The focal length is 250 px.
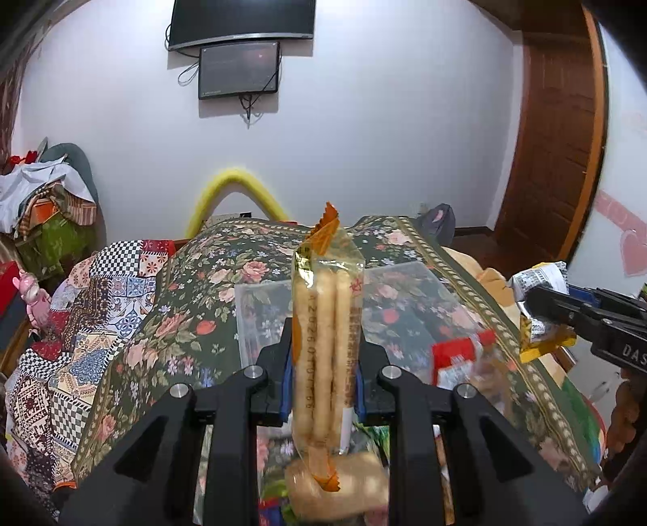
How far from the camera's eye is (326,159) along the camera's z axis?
1.321 metres

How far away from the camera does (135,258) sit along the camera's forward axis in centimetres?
65.3

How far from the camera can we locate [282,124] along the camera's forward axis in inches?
45.25

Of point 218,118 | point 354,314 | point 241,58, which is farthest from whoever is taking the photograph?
point 218,118

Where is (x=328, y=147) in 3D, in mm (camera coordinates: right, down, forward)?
(22, -633, 1286)

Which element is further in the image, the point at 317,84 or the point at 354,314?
the point at 317,84

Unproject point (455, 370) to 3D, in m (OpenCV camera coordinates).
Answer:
(0.116, 0.097, 0.184)

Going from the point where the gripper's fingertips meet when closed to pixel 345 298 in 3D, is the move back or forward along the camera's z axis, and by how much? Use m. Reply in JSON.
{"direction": "back", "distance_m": 0.046}

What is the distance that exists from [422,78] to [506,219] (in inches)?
54.23

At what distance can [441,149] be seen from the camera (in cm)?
144.4

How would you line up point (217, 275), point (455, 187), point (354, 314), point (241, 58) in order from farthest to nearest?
point (455, 187) > point (241, 58) > point (217, 275) > point (354, 314)

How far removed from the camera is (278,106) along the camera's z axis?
1.086 meters

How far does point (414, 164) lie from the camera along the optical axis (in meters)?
1.472

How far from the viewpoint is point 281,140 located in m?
1.199

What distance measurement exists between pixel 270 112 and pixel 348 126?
1.432 ft

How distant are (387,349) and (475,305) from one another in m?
0.202

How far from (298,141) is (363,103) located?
0.431m

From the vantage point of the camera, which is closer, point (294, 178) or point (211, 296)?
point (211, 296)

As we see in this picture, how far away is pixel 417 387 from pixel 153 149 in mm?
1473

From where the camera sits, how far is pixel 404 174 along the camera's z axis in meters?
1.497

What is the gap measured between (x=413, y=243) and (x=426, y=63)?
53.39 inches

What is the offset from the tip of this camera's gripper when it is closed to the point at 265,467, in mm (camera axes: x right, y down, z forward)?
(-56, 164, 44)

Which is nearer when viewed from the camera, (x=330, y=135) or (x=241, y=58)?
(x=241, y=58)

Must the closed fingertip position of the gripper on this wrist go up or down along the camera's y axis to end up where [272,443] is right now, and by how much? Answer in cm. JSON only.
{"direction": "down", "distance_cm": 14.6}

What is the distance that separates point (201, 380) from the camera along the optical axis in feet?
0.791

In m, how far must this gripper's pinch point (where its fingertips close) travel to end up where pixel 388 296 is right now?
0.273

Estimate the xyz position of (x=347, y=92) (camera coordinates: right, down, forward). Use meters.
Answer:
(0.126, -0.919, 1.120)
